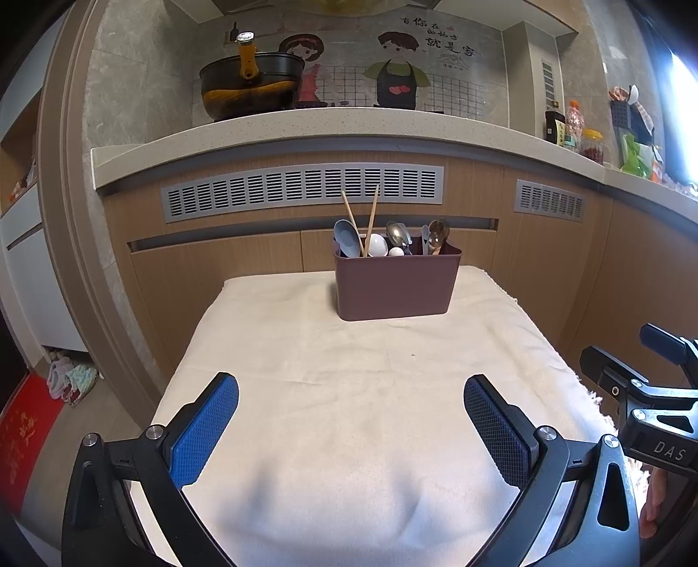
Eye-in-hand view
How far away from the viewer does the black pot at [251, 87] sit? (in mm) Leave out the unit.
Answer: 483
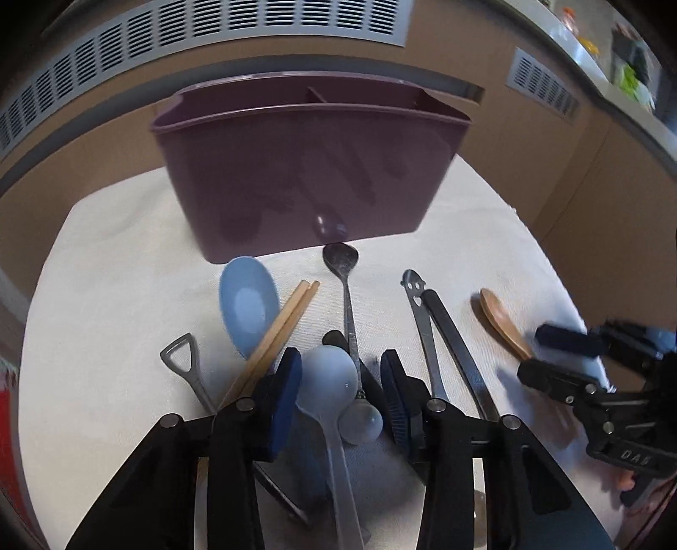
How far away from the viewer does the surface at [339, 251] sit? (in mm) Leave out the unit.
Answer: 184
